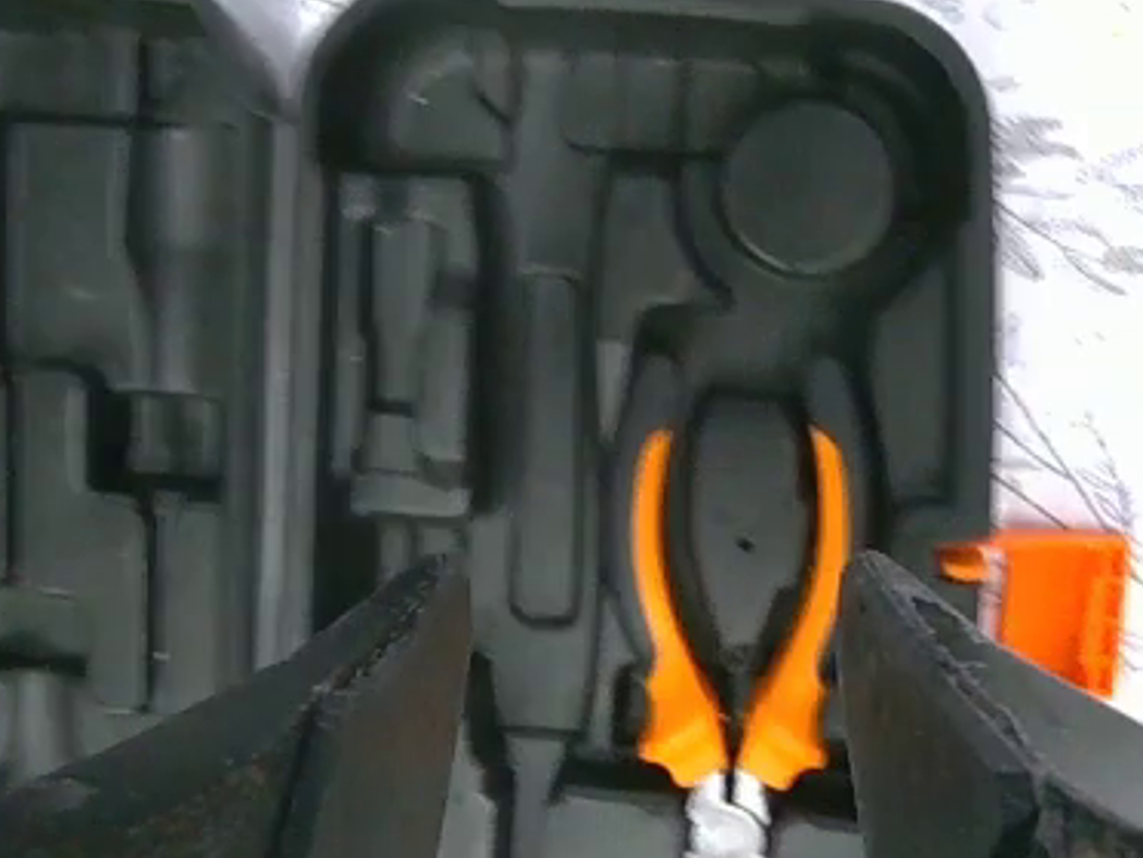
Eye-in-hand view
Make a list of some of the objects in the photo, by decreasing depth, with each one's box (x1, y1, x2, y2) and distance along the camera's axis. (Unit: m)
orange plastic part: [940, 529, 1131, 698]; 0.265 m
orange plastic part: [630, 431, 728, 787]; 0.259 m
orange plastic part: [737, 431, 851, 793]; 0.255 m

